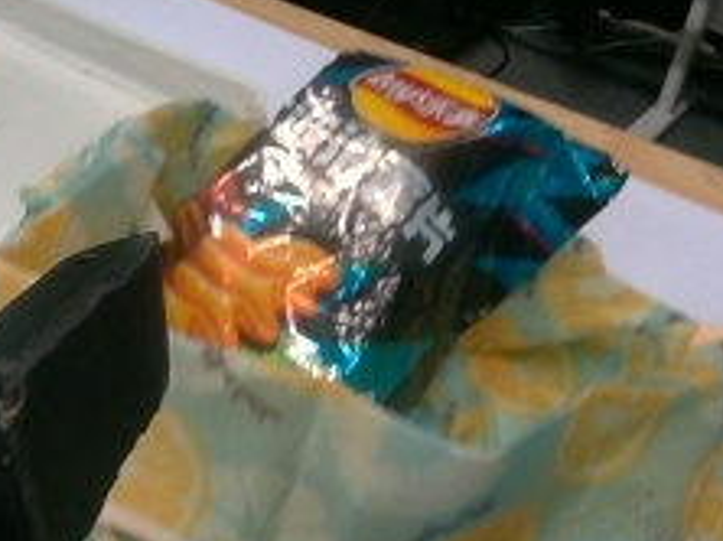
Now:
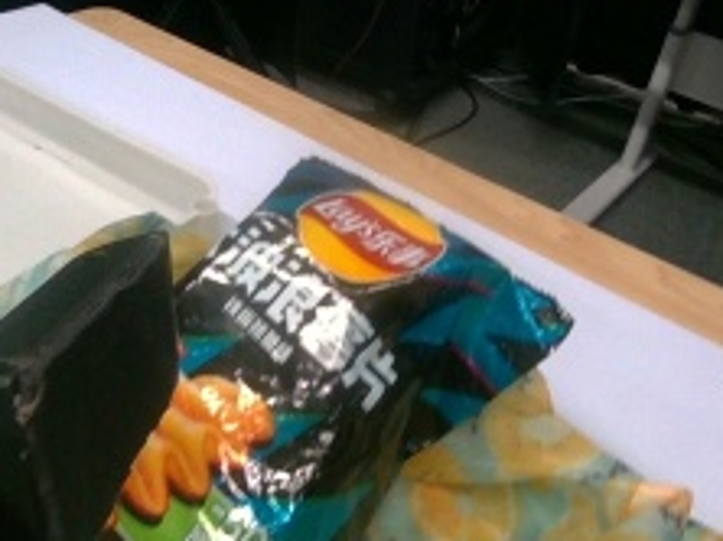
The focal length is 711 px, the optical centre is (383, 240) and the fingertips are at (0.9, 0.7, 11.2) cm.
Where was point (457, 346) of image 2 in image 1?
[511, 210]
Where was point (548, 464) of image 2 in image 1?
[606, 315]
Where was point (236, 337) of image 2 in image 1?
[297, 198]
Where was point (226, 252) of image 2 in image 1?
[283, 121]
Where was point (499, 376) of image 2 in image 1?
[554, 233]
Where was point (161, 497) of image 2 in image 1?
[232, 343]
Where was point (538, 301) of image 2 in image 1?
[592, 158]
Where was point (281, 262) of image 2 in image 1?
[338, 127]
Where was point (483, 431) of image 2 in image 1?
[539, 294]
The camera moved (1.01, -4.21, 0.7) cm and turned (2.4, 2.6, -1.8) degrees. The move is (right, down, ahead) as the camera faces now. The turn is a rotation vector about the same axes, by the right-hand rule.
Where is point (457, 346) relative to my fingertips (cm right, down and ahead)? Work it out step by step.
In image 1: (511, 210)
Lens distortion: small
Without the rotation = (511, 210) rotated by (-2.4, -2.6, 1.8) degrees = (478, 243)
Parallax in y = 243 - 346 = -103 px
Pixels from centre = 243 - 240 = 3 px
Depth = (focal length × move down - pixels from centre × move ahead) / parallax = (711 × (-4.21) - 3 × 0.7) / (-103) = (-2993.31 - 2.1) / (-103) = -2995.41 / (-103) = 29.1 cm
Right of the camera = (x - centre x) × depth / focal length = (457 - 383) × 29.1 / 711 = 3.0 cm
Down from the camera = (y - centre y) × depth / focal length = (346 - 240) × 29.1 / 711 = 4.3 cm
Offset = (right, down, depth) - fingertips = (3.0, 4.3, 29.1) - (0.9, 0.7, 11.2) = (2.1, 3.6, 17.9) cm
Between the fingers? no
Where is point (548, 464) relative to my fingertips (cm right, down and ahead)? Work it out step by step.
In image 1: (606, 315)
Lens distortion: small
Without the rotation = (606, 315) rotated by (-2.4, -2.6, 1.8) degrees = (569, 351)
Parallax in y = 351 - 464 = -113 px
Pixels from centre = 351 - 240 = 111 px
Depth = (focal length × move down - pixels from centre × move ahead) / parallax = (711 × (-4.21) - 111 × 0.7) / (-113) = (-2993.31 - 77.7) / (-113) = -3071.01 / (-113) = 27.2 cm
Right of the camera = (x - centre x) × depth / focal length = (548 - 383) × 27.2 / 711 = 6.3 cm
Down from the camera = (y - centre y) × depth / focal length = (464 - 240) × 27.2 / 711 = 8.6 cm
Offset = (right, down, depth) - fingertips = (6.3, 8.6, 27.2) - (0.9, 0.7, 11.2) = (5.4, 7.9, 16.0) cm
Between the fingers? no
